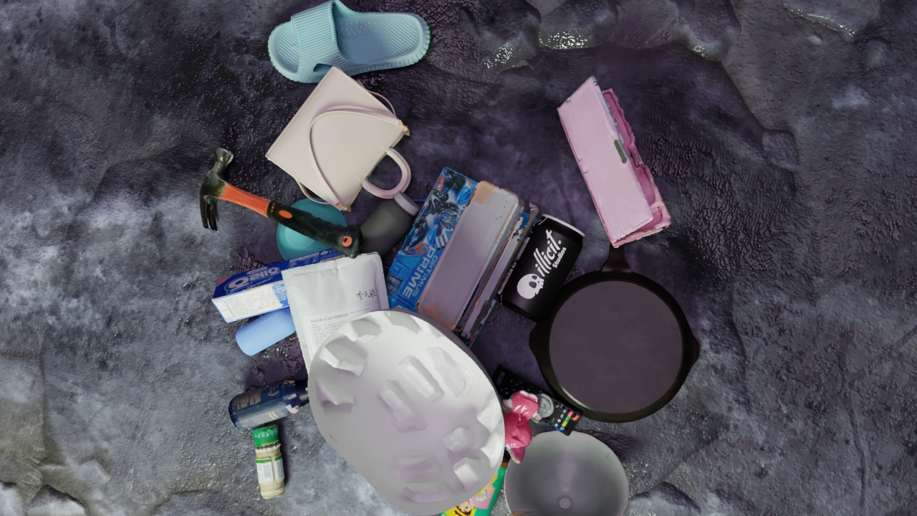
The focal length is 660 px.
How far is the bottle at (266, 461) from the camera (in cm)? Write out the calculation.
Endpoints: (265, 425), (274, 497)
Actual size ≈ 11.3 cm
Size in the image = √((274 - 265)² + (497 - 425)²) = 73 px
Depth = focal length · actual size / size in the image = 660 · 11.3 / 73 = 102.2 cm
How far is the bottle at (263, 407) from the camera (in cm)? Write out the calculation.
Endpoints: (230, 416), (307, 390)
Actual size ≈ 12.7 cm
Size in the image = √((307 - 230)² + (416 - 390)²) = 81 px
Depth = focal length · actual size / size in the image = 660 · 12.7 / 81 = 103.5 cm
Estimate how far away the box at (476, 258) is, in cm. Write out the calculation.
Endpoints: (511, 191), (443, 325)
Actual size ≈ 21.6 cm
Size in the image = √((511 - 443)² + (325 - 191)²) = 150 px
Depth = focal length · actual size / size in the image = 660 · 21.6 / 150 = 95.0 cm
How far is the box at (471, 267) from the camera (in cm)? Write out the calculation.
Endpoints: (492, 183), (425, 315)
Actual size ≈ 22.2 cm
Size in the image = √((492 - 425)² + (315 - 183)²) = 148 px
Depth = focal length · actual size / size in the image = 660 · 22.2 / 148 = 99.0 cm
